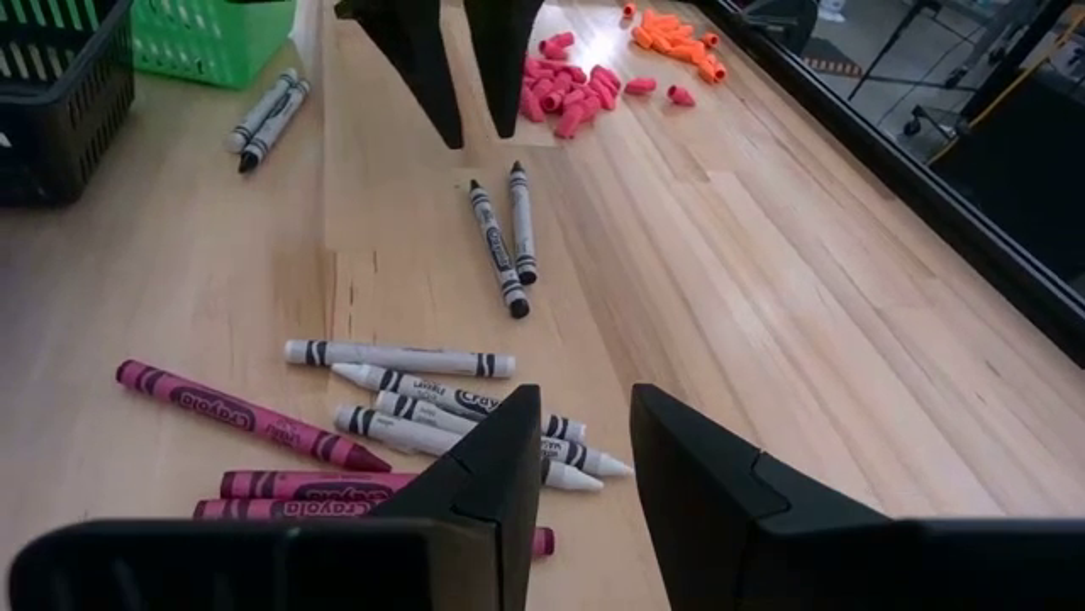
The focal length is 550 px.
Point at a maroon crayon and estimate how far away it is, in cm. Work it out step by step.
Location: (156, 382)
Opposite edges: (118, 368), (389, 470)
Apparent size = √((389 - 118)² + (470 - 368)²) = 290 px
Actual size ≈ 9.2 cm
Distance = focal length × actual size / apparent size = 550 × 9.2 / 290 = 17.4 cm
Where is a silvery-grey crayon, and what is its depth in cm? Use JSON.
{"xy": [514, 294], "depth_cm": 23.2}
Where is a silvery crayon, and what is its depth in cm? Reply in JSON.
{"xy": [517, 177], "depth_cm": 29.1}
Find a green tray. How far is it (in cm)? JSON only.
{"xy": [205, 41], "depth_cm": 27.8}
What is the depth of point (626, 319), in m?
0.247
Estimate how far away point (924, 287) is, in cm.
32.0
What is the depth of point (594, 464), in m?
0.189
